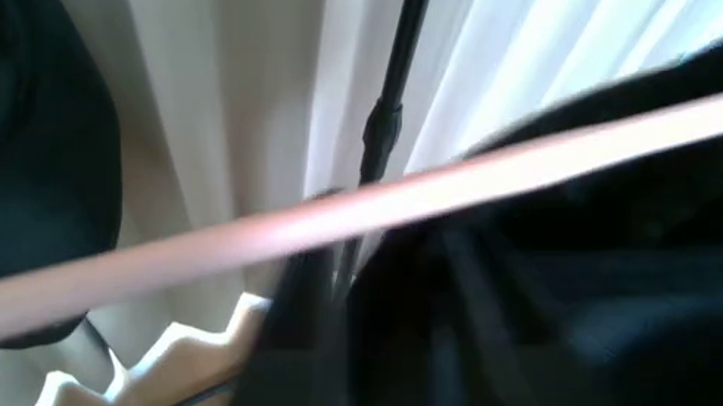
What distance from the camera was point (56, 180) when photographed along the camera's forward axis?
0.39 meters

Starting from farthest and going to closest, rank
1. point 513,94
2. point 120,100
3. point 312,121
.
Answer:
point 513,94, point 312,121, point 120,100

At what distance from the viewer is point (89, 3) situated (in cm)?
43.0

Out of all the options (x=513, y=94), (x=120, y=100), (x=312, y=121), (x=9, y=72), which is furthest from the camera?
(x=513, y=94)

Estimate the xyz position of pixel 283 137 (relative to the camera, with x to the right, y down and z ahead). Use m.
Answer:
(-0.110, -0.092, 0.680)

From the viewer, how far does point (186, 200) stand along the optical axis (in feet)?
2.30

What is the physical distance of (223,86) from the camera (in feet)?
1.86

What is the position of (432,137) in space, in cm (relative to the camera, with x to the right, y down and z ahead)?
(12.6, -11.7, 87.3)

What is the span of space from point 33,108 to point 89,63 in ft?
0.18

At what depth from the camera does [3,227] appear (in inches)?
13.87

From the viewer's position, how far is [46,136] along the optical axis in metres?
0.39

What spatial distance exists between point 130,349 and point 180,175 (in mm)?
513

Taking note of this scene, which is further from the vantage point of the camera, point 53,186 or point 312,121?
point 312,121

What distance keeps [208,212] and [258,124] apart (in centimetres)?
19.2

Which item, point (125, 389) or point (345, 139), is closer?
point (345, 139)

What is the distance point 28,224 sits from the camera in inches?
14.56

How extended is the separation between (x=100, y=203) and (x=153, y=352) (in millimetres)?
762

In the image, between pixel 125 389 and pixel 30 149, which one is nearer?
pixel 30 149

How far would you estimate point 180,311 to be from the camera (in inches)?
37.72

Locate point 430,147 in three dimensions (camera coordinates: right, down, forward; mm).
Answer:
(127, -102, 895)

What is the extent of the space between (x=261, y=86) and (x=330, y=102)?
0.362 ft

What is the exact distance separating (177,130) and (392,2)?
0.30 metres

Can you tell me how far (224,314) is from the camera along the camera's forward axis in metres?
1.05
